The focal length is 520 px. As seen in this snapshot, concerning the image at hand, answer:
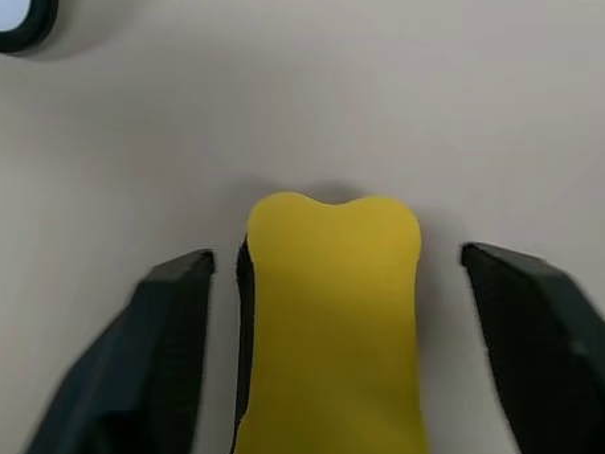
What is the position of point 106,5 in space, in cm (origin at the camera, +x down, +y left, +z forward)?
(-5.4, 4.8, 12.5)

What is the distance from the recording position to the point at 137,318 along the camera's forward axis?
0.07 meters

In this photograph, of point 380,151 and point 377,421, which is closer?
point 377,421

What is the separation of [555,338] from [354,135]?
76 millimetres

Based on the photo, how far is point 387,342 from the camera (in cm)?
9.9

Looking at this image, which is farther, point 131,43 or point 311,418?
point 131,43

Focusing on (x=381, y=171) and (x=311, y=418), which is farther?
(x=381, y=171)

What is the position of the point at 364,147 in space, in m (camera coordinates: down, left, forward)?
(-0.021, -0.016, 0.135)

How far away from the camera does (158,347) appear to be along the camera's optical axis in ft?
0.22

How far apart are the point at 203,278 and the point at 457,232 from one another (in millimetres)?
69

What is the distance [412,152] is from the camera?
13.6 cm

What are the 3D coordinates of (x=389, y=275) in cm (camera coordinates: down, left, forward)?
(1.0, -1.7, 10.4)

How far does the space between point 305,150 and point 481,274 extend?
5.5 cm

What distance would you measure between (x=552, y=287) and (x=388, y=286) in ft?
0.11

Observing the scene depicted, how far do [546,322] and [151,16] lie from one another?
111 mm

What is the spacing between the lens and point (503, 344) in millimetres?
92

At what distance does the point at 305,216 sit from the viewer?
0.343 ft

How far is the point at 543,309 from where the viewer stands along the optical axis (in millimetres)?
77

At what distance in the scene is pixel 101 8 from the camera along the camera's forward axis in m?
0.12

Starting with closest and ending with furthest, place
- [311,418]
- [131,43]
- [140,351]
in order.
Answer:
[140,351] → [311,418] → [131,43]

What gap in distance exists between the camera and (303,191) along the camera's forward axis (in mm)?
132

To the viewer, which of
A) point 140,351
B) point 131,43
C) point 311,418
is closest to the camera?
point 140,351
